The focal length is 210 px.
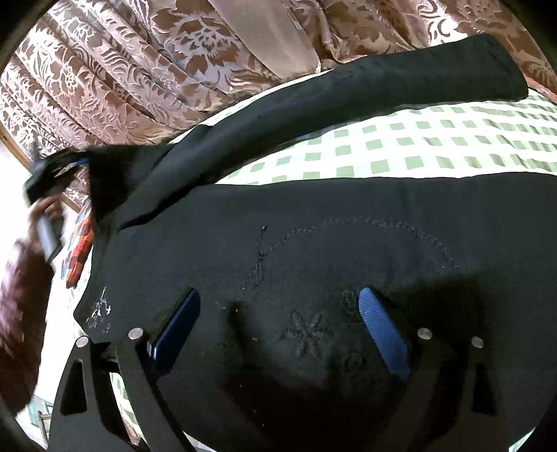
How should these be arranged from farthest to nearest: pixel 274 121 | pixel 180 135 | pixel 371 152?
pixel 180 135 > pixel 274 121 > pixel 371 152

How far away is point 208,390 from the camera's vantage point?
101mm

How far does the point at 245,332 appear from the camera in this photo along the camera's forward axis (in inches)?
4.71

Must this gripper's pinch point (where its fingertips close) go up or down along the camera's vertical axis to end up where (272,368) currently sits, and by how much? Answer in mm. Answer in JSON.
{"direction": "down", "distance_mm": 38}

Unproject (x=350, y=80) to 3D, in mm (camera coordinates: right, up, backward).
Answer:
(74, 156, -169)

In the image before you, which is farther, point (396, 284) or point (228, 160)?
point (228, 160)

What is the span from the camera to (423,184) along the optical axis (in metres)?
0.113

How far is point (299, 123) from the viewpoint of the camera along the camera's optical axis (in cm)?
19.4

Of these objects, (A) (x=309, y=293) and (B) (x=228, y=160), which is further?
(B) (x=228, y=160)

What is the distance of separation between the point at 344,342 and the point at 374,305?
26 millimetres

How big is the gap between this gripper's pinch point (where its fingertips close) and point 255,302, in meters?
0.017

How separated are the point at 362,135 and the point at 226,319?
188mm

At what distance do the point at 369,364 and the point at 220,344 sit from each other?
8.9 centimetres

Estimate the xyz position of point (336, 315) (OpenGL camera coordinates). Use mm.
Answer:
(31, -44, -104)

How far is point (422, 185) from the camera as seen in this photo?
0.113m

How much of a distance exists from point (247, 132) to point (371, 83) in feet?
0.457

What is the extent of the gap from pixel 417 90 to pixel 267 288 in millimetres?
239

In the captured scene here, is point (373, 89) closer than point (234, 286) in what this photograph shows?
No

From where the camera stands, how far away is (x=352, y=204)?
0.430ft

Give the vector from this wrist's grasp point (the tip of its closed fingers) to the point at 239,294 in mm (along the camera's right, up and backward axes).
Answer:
(-27, -4, -7)

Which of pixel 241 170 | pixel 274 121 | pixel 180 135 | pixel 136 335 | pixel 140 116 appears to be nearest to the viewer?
pixel 136 335

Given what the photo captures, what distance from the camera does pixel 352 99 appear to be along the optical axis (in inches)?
6.76

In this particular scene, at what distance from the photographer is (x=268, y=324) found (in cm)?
11.7

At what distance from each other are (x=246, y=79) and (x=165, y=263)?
1.214 ft

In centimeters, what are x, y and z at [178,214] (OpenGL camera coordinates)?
(-10.8, 2.1, -21.3)

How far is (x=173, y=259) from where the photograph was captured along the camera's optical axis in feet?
0.603

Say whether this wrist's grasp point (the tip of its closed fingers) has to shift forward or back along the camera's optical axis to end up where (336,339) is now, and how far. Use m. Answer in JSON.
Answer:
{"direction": "back", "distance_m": 0.032}
